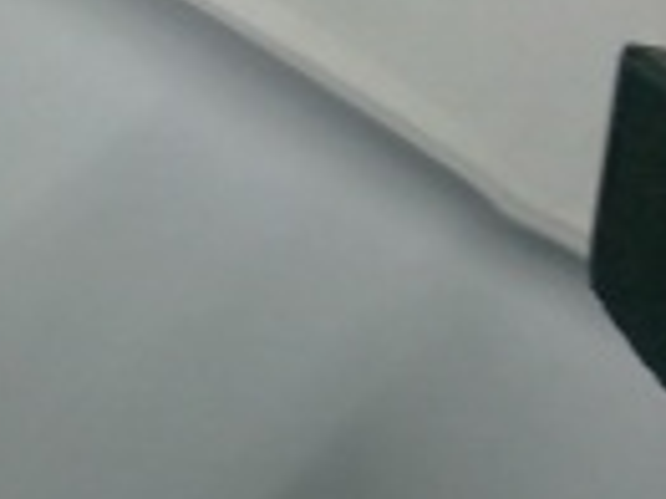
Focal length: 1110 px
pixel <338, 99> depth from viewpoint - 17.6 centimetres
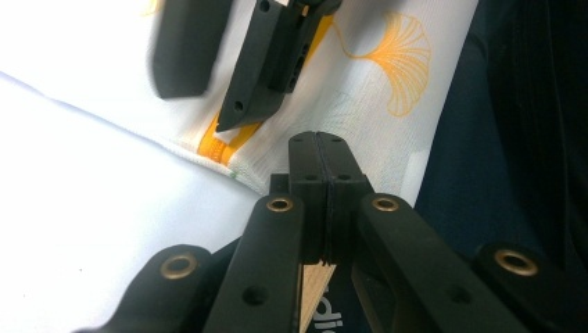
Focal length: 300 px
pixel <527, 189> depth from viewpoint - 15.6 centimetres
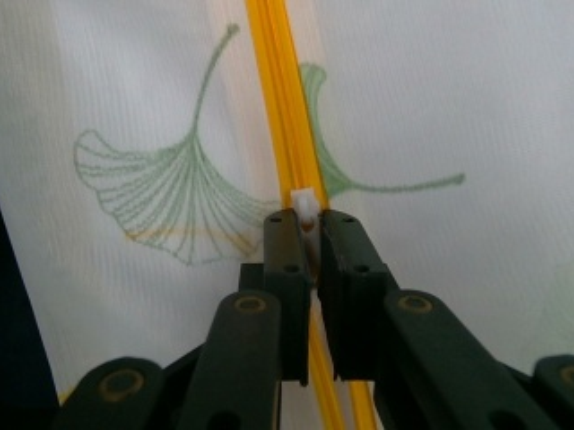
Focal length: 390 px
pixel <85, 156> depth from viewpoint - 9.4 centimetres
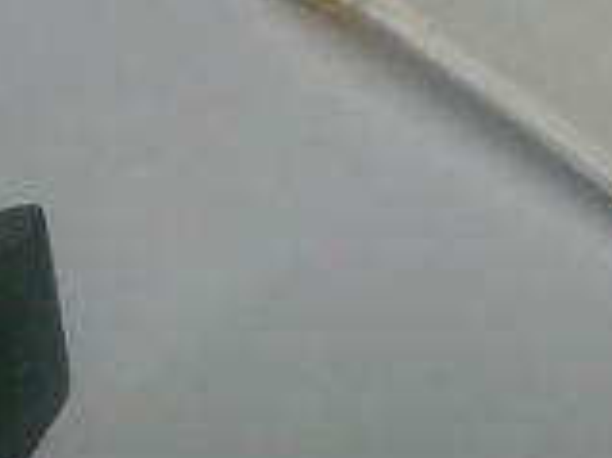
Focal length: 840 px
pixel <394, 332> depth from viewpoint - 17.8 centimetres
